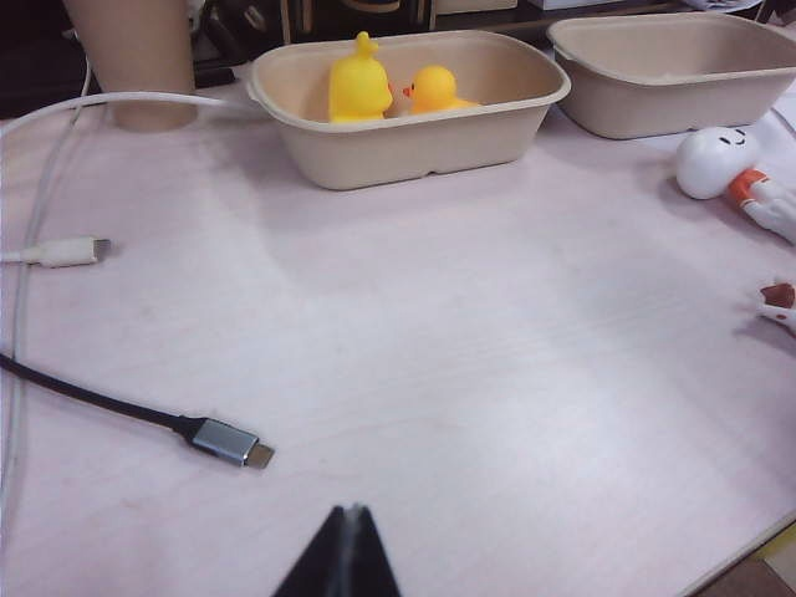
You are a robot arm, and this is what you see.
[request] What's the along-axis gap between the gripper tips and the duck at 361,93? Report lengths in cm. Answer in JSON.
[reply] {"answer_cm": 29.0}
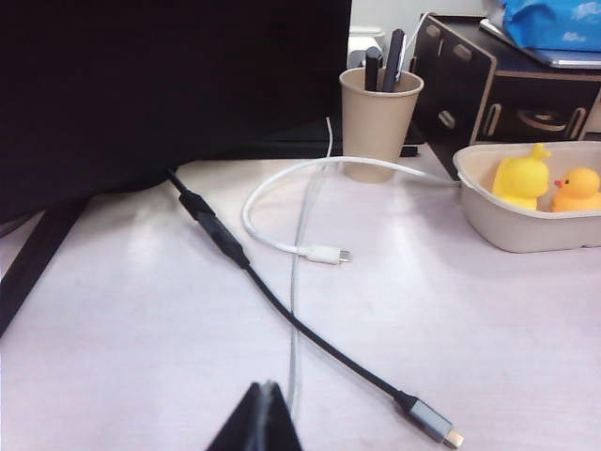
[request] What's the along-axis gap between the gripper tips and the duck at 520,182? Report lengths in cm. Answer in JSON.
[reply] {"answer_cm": 26.5}
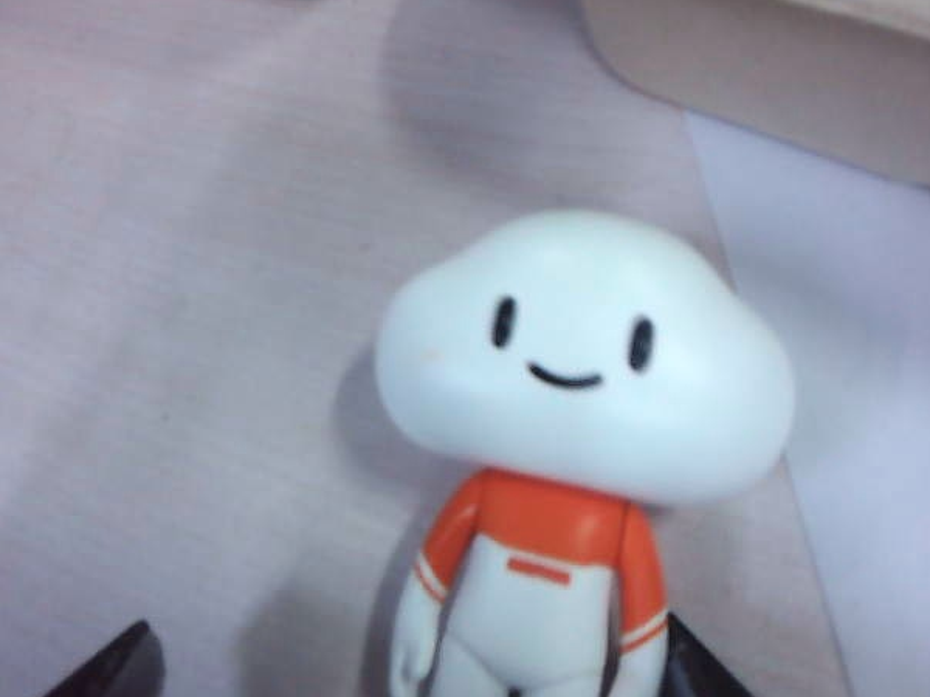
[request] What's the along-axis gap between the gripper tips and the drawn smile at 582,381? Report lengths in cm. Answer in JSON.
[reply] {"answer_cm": 0.8}
